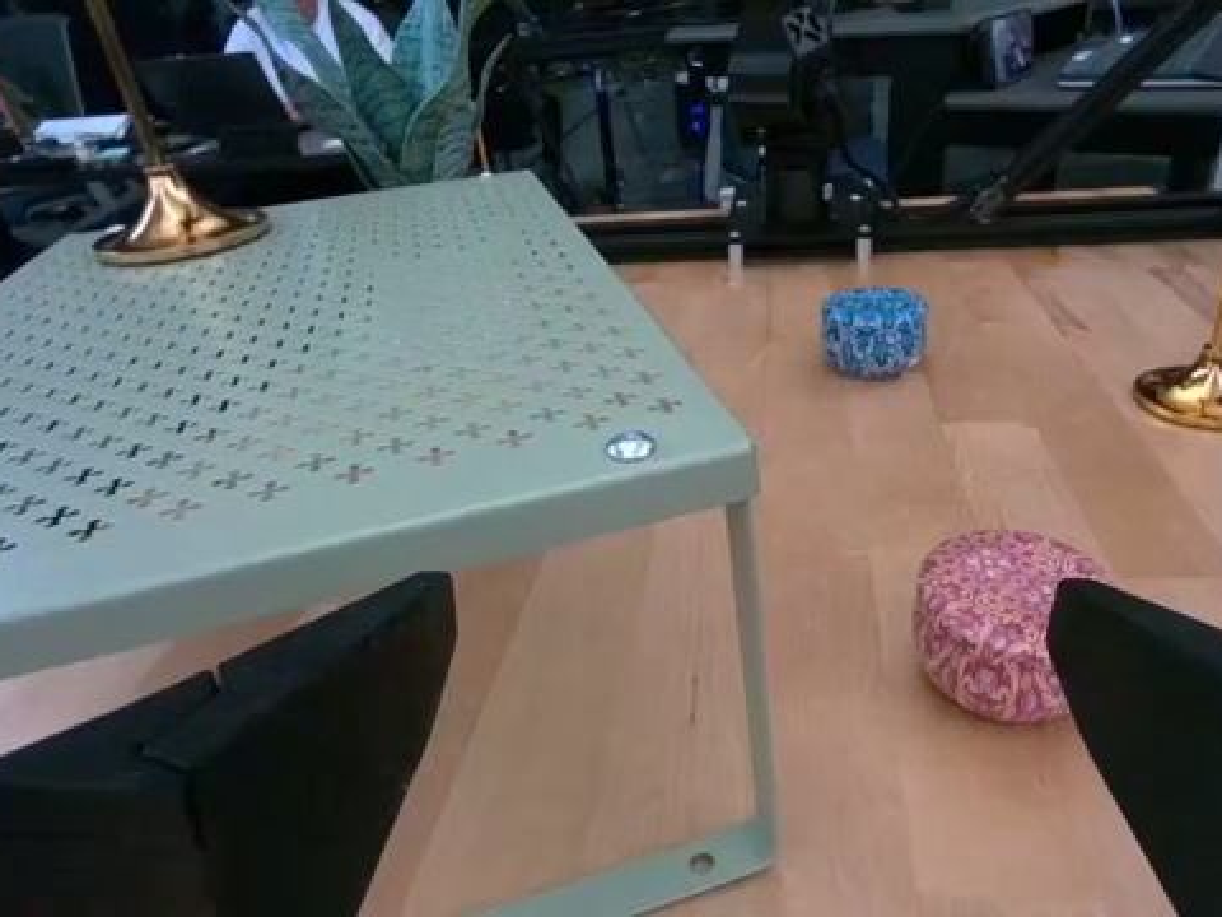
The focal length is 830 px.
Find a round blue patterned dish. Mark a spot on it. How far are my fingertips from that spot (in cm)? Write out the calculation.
Where the fingertips would meet: at (748, 611), depth ≈ 11.0 cm
Round blue patterned dish: at (877, 314), depth ≈ 48.6 cm
Forward = object depth − fingertip depth = 48.6 − 11.0 = 37.6 cm
Right of the fingertips ≈ 11.1 cm
Down from the fingertips ≈ -10.9 cm
Straight-line distance = √(forward² + right² + down²) = √(37.6² + 11.1² + (-10.9)²) = 40.7 cm
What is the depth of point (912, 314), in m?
0.484
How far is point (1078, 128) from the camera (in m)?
0.680
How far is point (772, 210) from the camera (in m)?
0.705
